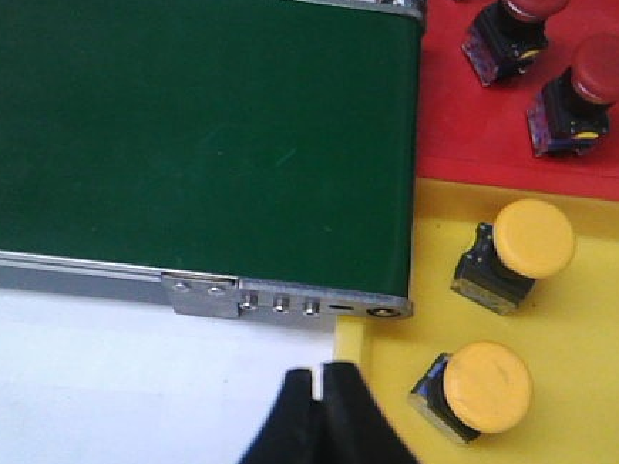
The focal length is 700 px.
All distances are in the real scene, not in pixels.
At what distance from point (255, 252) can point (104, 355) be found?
10.9 centimetres

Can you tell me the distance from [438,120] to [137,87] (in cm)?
18.1

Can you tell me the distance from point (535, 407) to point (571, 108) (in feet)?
0.52

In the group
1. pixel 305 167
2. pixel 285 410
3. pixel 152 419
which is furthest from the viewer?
pixel 152 419

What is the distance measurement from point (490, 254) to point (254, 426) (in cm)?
14.7

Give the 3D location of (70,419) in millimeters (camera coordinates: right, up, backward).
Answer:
(-118, -93, -350)

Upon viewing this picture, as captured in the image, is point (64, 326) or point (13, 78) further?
point (64, 326)

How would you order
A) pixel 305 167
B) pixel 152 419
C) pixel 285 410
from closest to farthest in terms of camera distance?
pixel 285 410, pixel 305 167, pixel 152 419

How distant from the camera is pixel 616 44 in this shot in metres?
0.35

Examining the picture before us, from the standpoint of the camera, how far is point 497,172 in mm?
378

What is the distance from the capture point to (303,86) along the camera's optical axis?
0.34 meters

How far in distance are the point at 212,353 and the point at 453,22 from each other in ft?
0.83

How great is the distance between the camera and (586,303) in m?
0.39

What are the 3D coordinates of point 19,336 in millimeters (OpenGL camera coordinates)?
(-148, -53, -361)

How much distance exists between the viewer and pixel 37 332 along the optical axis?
363 millimetres

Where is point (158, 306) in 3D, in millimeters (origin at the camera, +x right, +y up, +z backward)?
(-80, -40, -374)

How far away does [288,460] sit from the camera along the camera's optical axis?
8.4cm

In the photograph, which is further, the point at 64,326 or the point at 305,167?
the point at 64,326

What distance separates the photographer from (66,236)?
308 millimetres

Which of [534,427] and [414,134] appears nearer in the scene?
[414,134]

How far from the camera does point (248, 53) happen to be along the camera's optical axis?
1.131 feet

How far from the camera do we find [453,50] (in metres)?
0.44

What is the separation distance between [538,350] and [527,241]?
89mm
